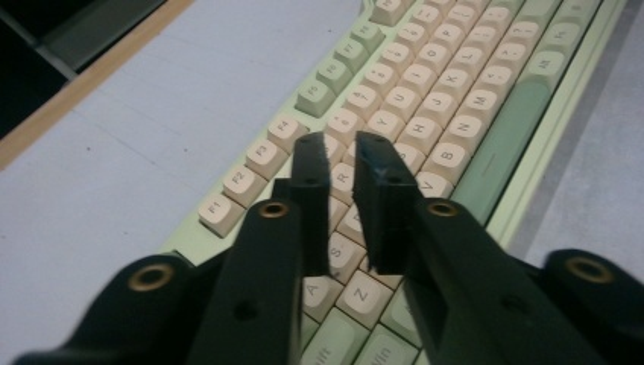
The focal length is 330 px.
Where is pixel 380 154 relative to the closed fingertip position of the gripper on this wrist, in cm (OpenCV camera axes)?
(1.3, -0.4, -0.8)

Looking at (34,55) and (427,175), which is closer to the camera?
(427,175)

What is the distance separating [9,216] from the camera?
0.264m

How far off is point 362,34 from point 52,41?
5.115 feet

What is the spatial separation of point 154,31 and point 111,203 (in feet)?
0.825

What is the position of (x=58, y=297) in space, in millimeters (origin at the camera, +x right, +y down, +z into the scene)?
(-169, 73, 209)

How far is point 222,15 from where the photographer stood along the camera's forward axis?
346 millimetres

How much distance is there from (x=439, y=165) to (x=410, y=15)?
0.116m

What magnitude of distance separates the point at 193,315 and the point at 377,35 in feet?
0.640

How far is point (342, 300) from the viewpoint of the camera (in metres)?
0.135

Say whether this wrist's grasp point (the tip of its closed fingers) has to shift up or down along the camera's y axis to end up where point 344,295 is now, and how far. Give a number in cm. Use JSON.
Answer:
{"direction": "down", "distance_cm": 5.1}

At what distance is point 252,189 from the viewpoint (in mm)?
169

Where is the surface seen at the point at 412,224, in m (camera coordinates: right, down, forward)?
(0.023, 0.010, 0.084)

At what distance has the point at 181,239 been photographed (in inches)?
6.70

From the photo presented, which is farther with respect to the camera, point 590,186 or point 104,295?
point 590,186

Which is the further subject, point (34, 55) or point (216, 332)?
point (34, 55)

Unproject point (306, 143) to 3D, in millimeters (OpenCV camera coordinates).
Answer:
(-5, -13, 110)

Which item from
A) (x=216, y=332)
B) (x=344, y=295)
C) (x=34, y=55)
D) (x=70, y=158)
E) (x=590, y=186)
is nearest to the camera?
(x=216, y=332)

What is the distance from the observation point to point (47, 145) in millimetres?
305

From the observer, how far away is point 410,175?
8.9 cm

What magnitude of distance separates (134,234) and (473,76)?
0.232 meters

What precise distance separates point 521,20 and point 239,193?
0.615 ft

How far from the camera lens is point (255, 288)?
2.23 inches

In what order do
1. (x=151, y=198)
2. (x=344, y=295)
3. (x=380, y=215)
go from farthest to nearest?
(x=151, y=198)
(x=344, y=295)
(x=380, y=215)

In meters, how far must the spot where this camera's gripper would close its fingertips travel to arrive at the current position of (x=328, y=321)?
0.064

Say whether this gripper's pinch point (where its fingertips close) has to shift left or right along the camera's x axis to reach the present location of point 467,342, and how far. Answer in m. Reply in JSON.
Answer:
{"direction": "right", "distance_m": 0.020}

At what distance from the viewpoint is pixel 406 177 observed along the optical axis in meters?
0.088
